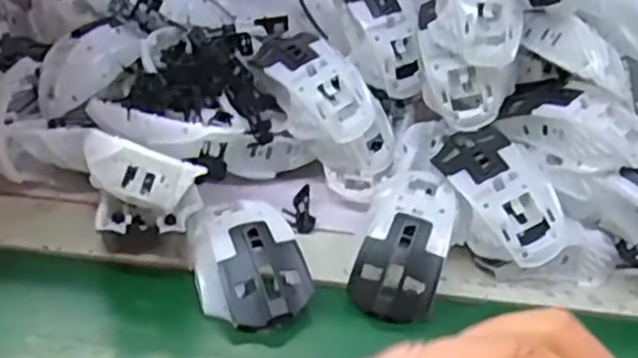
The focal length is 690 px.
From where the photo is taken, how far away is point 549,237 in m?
0.439

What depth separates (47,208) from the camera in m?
0.475

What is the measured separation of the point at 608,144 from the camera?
0.449m

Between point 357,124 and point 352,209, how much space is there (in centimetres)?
6.3

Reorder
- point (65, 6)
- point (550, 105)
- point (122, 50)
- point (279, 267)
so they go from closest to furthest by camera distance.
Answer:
point (279, 267), point (550, 105), point (122, 50), point (65, 6)

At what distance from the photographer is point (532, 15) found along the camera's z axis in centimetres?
50.1

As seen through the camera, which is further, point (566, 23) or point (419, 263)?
point (566, 23)

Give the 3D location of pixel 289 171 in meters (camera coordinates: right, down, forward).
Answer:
(-0.022, -0.006, 0.526)

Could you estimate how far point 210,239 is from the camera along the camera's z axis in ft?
1.392

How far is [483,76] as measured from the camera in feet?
1.610

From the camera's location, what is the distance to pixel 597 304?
0.451 metres

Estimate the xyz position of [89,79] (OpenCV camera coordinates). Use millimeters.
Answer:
(-166, -72, 506)

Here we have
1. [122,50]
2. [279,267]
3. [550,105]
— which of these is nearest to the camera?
[279,267]

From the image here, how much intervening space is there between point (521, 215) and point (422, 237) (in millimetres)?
73

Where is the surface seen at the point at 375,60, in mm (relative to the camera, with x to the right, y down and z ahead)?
(43, -90, 521)

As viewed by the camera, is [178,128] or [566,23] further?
[566,23]

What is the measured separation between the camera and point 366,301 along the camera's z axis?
1.397ft

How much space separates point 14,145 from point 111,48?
99 mm

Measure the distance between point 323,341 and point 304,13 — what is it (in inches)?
11.90

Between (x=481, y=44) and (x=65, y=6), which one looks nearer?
(x=481, y=44)

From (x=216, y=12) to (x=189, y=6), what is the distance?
32 mm

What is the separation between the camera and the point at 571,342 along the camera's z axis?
18.1 cm
